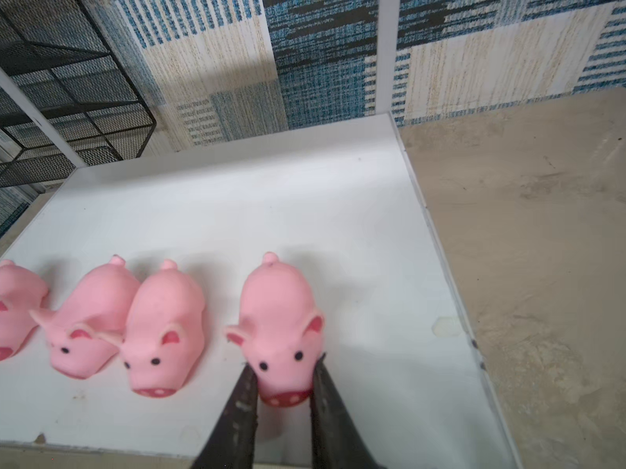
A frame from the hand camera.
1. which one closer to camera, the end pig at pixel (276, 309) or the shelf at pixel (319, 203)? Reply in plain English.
In the comparison between the end pig at pixel (276, 309) and the shelf at pixel (319, 203), the closer to the camera is the end pig.
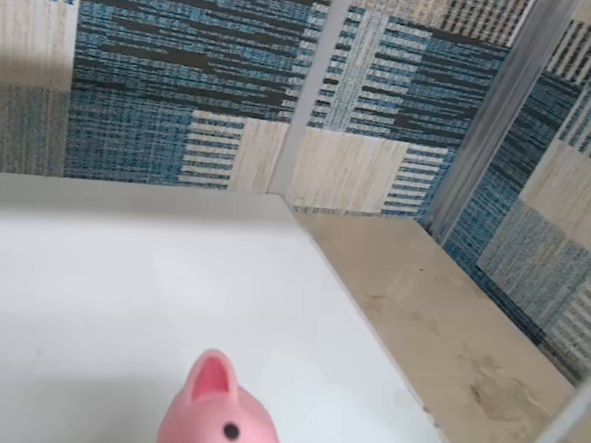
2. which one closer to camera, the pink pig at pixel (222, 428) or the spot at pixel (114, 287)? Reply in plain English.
In the comparison between the pink pig at pixel (222, 428) and the spot at pixel (114, 287), the closer to the camera is the pink pig at pixel (222, 428).
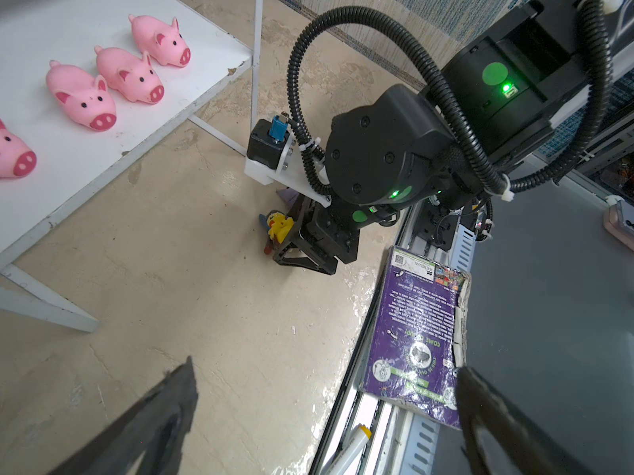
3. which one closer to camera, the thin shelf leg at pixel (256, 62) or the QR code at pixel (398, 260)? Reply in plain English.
In the comparison between the thin shelf leg at pixel (256, 62) and the QR code at pixel (398, 260), the closer to the camera is the thin shelf leg.
